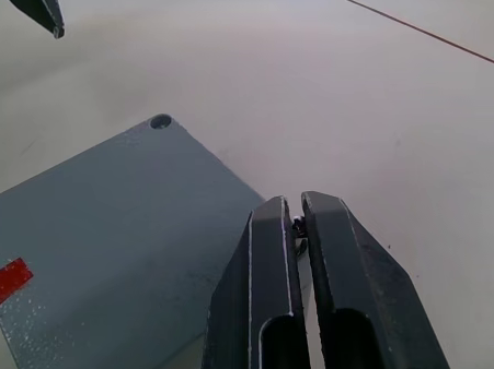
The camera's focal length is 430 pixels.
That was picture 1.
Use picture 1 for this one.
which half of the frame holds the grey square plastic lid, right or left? left
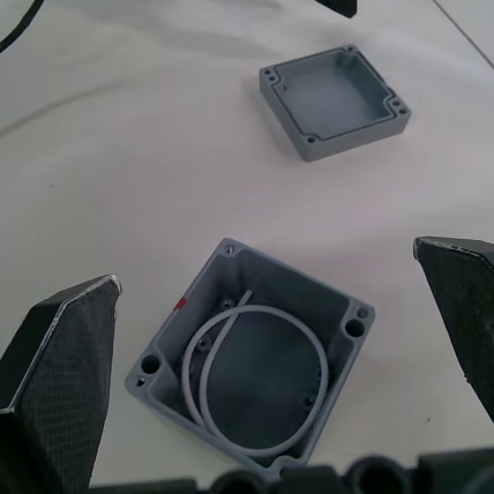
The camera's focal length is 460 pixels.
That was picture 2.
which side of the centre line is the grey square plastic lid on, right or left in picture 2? right
